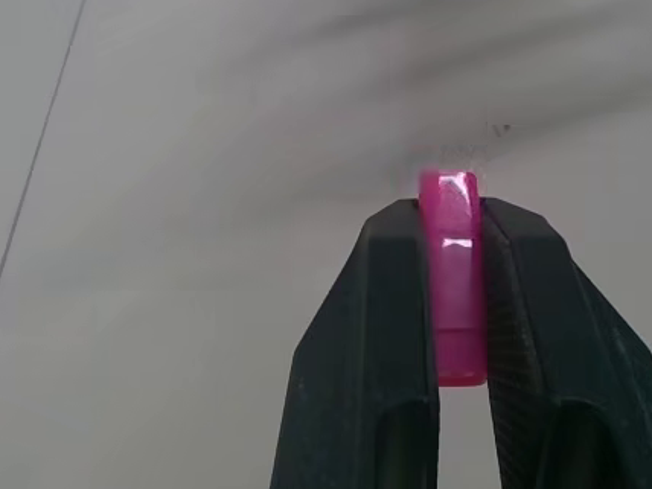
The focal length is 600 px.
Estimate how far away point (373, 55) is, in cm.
25.4
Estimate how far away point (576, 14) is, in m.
0.234
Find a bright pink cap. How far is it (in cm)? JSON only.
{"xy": [451, 262], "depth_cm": 8.7}
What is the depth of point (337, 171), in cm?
22.2
